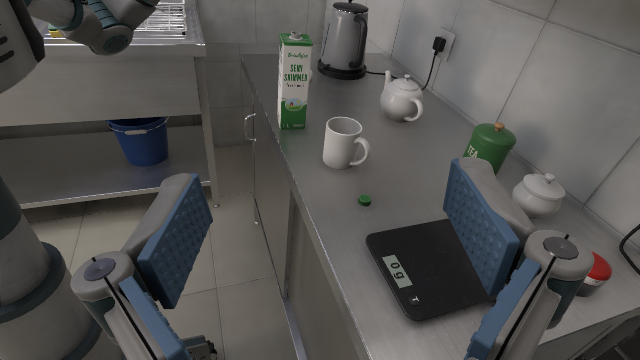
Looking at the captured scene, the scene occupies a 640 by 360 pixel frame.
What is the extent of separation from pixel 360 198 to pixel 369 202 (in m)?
0.020

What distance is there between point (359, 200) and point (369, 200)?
0.020 meters

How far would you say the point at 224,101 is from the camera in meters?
2.136

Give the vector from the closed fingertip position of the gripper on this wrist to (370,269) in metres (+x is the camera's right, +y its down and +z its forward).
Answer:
(0.082, 0.146, 0.428)

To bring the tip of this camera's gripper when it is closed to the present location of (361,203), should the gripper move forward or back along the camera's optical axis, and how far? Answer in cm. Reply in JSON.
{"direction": "forward", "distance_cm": 54.6}

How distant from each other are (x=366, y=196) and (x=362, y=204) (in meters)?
0.021

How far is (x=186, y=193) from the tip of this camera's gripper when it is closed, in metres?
0.052

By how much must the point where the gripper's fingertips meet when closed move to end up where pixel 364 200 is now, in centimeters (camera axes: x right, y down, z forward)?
(8.8, 3.7, 54.5)

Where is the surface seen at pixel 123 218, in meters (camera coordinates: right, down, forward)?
(-1.022, 0.200, 1.755)

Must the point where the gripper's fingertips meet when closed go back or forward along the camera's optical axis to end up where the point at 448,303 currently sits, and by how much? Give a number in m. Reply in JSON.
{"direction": "forward", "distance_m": 0.372}

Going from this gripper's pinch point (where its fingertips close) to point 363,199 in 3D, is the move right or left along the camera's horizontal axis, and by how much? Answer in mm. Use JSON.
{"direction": "right", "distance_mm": 86}

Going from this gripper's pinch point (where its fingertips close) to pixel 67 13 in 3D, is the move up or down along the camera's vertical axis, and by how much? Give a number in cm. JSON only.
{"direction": "up", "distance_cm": 29.8}

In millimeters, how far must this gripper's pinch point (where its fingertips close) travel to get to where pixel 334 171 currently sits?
629

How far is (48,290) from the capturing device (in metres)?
0.440

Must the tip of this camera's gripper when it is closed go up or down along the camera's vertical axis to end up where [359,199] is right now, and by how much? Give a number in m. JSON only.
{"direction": "down", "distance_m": 0.036}

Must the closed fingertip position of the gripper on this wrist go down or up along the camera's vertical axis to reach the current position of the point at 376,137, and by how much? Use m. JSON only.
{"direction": "up", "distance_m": 0.117}

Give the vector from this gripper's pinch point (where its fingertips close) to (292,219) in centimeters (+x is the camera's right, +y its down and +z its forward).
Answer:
(-8.5, 11.5, 88.0)

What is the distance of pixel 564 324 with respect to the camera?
0.522 m

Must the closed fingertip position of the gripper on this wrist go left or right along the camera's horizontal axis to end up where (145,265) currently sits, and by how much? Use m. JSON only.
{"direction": "left", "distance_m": 0.052}

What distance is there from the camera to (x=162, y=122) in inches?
66.95
